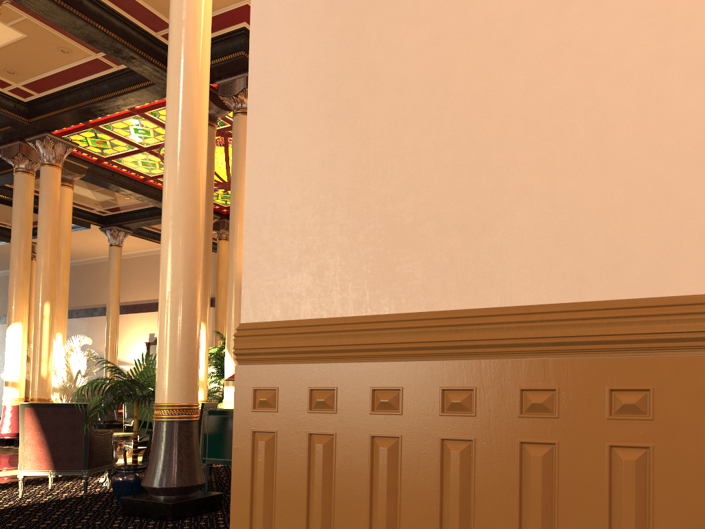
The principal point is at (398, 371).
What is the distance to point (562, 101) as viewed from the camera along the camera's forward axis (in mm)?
2241

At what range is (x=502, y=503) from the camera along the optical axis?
2254 millimetres

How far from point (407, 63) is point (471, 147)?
0.51 metres

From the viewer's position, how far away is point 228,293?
9206 millimetres

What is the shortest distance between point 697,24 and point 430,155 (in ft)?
3.37

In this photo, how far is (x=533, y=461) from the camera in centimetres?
219

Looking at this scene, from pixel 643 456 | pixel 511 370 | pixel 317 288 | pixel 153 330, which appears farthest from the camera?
pixel 153 330

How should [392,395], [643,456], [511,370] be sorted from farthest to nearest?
[392,395]
[511,370]
[643,456]

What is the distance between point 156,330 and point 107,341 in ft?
14.0

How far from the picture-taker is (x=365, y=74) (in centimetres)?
264

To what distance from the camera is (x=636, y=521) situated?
2.03m

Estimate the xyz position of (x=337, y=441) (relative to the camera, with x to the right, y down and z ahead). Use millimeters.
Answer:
(-264, 306, 2590)

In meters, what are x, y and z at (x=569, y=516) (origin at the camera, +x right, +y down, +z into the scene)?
(0.61, 0.52, 2.15)

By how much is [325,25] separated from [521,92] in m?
1.05

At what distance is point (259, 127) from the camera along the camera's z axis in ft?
9.47

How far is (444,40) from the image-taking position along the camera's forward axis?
2471mm

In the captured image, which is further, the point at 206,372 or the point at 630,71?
the point at 206,372

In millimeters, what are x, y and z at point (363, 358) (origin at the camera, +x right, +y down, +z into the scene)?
(-154, -54, 2559)

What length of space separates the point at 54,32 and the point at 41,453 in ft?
21.5

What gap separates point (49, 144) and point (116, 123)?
128 cm

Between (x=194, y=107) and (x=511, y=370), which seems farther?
(x=194, y=107)

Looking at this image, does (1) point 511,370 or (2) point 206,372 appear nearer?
(1) point 511,370

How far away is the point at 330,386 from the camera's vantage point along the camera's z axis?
103 inches
